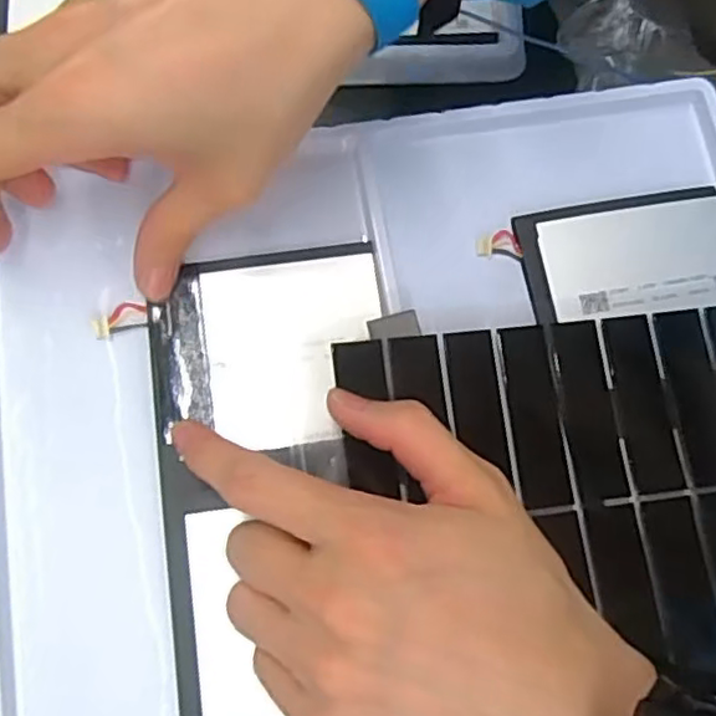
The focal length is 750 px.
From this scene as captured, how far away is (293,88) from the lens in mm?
233

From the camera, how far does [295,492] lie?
240 millimetres

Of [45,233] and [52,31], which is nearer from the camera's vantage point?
[52,31]

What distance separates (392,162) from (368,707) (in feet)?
0.673

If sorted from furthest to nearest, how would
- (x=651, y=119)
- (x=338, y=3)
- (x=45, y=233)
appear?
1. (x=651, y=119)
2. (x=45, y=233)
3. (x=338, y=3)

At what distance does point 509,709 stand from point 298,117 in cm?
19.4

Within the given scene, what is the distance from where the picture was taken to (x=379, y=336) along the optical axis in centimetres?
28.6

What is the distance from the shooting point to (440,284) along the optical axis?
0.299 meters

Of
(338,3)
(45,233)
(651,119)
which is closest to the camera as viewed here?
(338,3)

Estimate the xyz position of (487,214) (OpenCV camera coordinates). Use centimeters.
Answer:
(5.6, -6.2, 31.3)

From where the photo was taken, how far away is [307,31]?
224 mm

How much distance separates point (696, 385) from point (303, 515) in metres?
0.170

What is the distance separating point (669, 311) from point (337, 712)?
19.6cm

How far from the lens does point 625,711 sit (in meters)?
0.228

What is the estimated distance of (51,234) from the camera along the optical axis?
29.0 centimetres

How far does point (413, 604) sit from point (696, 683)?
0.129m

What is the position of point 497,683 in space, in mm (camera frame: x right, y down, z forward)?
(42, 94, 226)

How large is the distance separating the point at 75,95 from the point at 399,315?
138mm

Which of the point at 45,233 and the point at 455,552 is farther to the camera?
the point at 45,233

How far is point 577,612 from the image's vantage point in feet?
0.801

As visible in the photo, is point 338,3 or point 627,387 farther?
point 627,387

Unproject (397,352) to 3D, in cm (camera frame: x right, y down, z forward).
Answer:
(1.6, -0.3, 28.4)

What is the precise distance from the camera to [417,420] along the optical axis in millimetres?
259
